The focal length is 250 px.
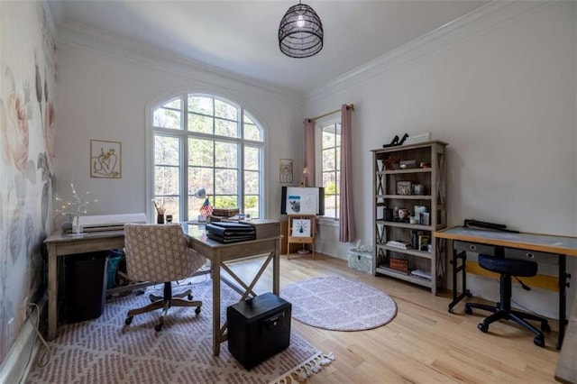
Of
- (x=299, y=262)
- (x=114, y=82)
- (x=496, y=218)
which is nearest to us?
(x=496, y=218)

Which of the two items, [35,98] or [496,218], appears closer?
[35,98]

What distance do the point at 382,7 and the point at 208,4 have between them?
5.73ft

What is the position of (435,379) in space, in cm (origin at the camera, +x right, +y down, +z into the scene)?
(92, 116, 158)

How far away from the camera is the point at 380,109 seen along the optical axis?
147 inches

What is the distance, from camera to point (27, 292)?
186cm

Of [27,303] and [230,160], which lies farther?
[230,160]

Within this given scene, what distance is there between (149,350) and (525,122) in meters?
3.86

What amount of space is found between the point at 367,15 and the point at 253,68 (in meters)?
1.80

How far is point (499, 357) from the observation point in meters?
1.79

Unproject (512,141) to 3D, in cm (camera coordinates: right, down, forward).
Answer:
(226, -50, 257)

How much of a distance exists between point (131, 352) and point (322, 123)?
163 inches

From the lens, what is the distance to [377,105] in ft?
12.4

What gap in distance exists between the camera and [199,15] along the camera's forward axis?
2.70 m

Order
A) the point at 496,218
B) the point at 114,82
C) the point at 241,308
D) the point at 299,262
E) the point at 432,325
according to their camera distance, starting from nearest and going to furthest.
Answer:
the point at 241,308
the point at 432,325
the point at 496,218
the point at 114,82
the point at 299,262

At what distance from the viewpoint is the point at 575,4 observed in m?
2.23

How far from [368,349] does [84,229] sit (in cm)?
267

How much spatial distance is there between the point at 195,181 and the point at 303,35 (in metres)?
2.45

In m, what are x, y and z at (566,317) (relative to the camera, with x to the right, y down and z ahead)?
(2.43, 1.10, 2.23)

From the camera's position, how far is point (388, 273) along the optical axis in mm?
3307

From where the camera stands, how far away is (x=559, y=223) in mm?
2307

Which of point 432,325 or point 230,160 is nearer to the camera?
point 432,325

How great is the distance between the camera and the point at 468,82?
286 cm
